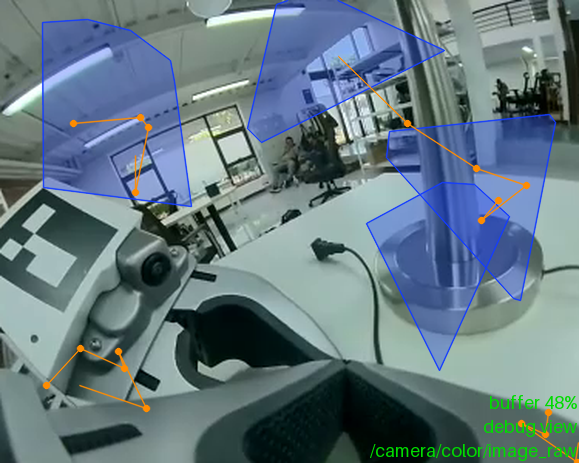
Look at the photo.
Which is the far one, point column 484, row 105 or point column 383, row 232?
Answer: point column 484, row 105
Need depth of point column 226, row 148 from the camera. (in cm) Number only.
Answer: 623.0
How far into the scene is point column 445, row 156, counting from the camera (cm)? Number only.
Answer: 13.2
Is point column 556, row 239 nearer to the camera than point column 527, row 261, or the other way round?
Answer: point column 527, row 261
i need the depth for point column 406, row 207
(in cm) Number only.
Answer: 35.1
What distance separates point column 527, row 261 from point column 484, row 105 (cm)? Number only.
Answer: 323.3
